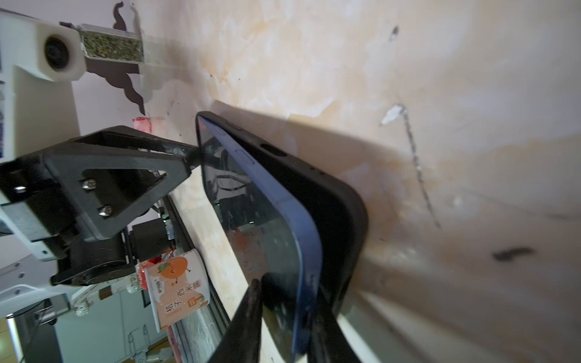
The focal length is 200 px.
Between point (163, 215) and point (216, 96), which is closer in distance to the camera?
point (216, 96)

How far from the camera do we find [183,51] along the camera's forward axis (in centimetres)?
20.1

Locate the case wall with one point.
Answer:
(342, 217)

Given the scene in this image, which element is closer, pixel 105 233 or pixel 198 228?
pixel 105 233

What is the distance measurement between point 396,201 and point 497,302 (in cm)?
3.0

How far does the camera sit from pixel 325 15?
0.237 ft

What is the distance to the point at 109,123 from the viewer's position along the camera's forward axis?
1.733 feet

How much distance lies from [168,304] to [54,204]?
0.163m

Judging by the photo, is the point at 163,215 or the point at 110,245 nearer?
the point at 110,245

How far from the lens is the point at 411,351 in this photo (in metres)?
0.069

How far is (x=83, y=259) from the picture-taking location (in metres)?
0.284

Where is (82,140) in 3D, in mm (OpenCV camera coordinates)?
(-153, -22, 156)

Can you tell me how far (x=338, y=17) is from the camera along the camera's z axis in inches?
2.71

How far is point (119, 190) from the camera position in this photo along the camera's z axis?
15.6cm

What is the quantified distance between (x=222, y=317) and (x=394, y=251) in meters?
0.252

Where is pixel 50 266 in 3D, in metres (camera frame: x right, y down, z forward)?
(-0.317, 0.121, 0.279)

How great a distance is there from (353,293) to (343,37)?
9.1 cm

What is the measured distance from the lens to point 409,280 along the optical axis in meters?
0.065
